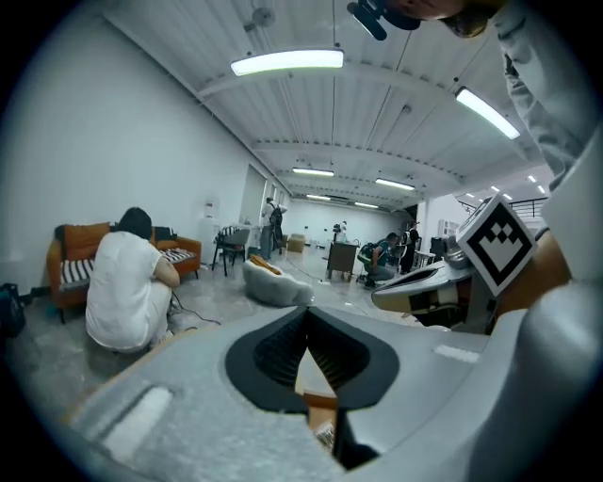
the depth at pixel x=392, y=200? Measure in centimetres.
464.0cm
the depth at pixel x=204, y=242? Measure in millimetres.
2285mm
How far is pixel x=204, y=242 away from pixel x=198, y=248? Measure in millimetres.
744mm
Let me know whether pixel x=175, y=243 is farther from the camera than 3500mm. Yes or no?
No
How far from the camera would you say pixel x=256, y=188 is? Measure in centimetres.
412.4cm
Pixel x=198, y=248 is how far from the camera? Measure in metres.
1.649m
